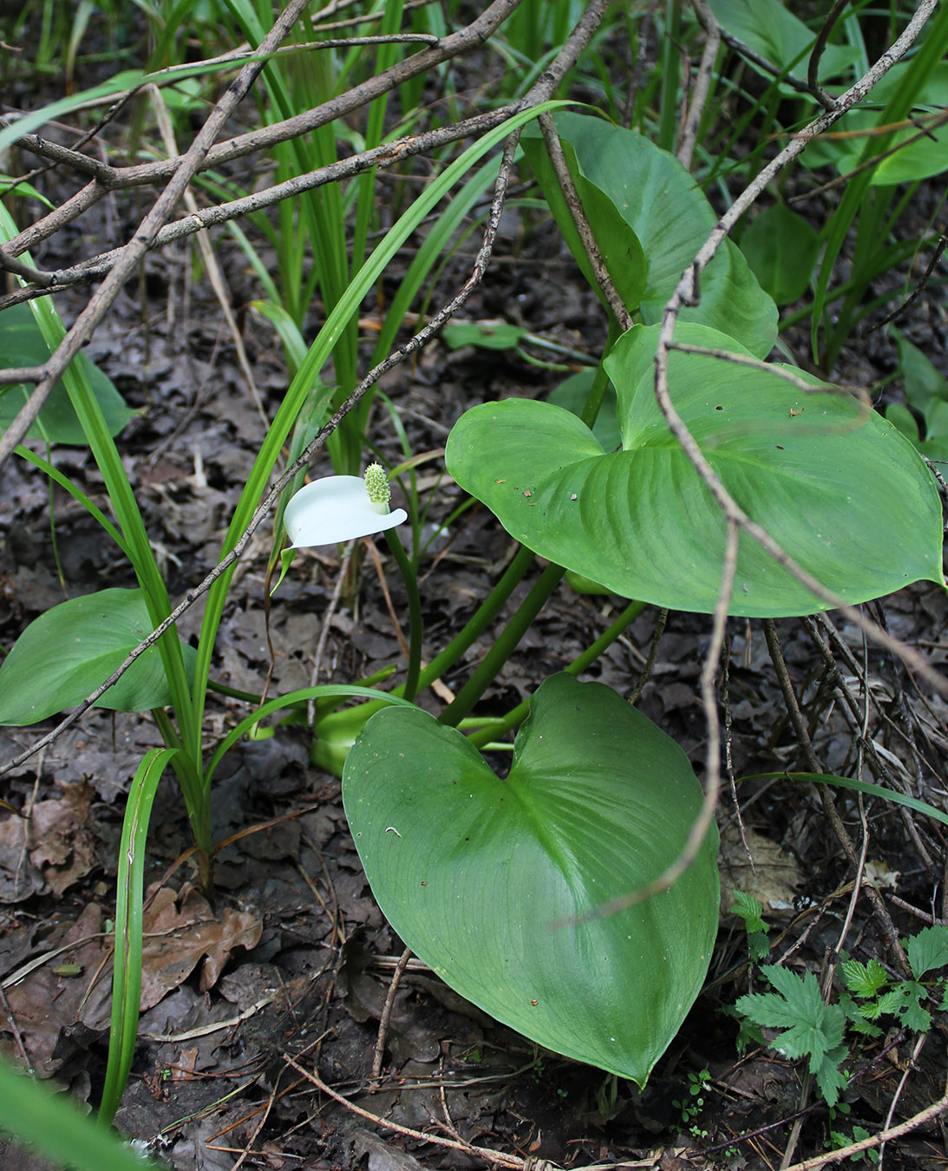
<question>what depth is the plant stem seen at [570, 670] at
Reply in plain English.</question>
<answer>The plant stem seen at [570, 670] sits about 30.7 centimetres away.</answer>
<question>please estimate depth for the dry brown leaf seen at [188, 942]
Reply in plain English.</question>
<answer>Estimated at 28.9 centimetres.</answer>
<question>Depth order question: does the thin dry stick seen at [827, 792] come after the narrow green leaf seen at [130, 931] going away from the camera? Reply YES or NO.</question>
<answer>YES.</answer>
<question>Where along the depth axis is the large green leaf seen at [543, 868], counting from the camera? Reply in plain English.</question>
<answer>The depth is 22.9 centimetres.</answer>
<question>whether pixel [328, 634] is farther from the viewer than pixel [441, 819]
Reply YES or NO.</question>
<answer>YES.</answer>
<question>Find the depth of pixel [695, 344]. Reply in plain English.</question>
<answer>Approximately 25.2 centimetres.</answer>
<question>Need depth of pixel [787, 997] from the camera. Reply in plain English.</question>
<answer>24.5 centimetres from the camera.</answer>
